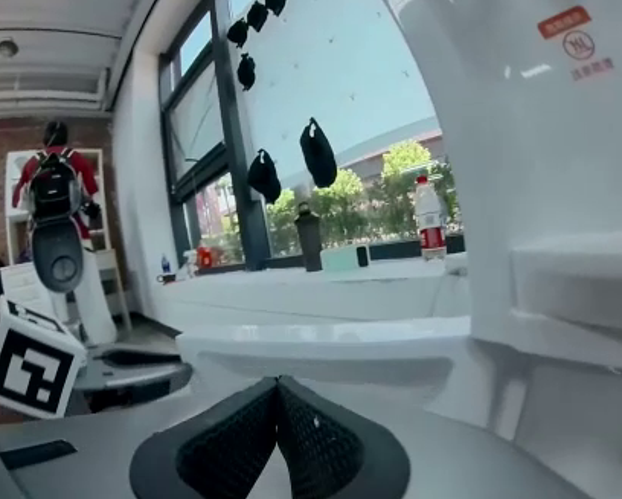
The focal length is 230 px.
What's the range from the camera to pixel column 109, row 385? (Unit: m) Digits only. 0.12
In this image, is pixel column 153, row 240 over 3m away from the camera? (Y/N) N
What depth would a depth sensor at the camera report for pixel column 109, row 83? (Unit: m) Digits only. 1.71
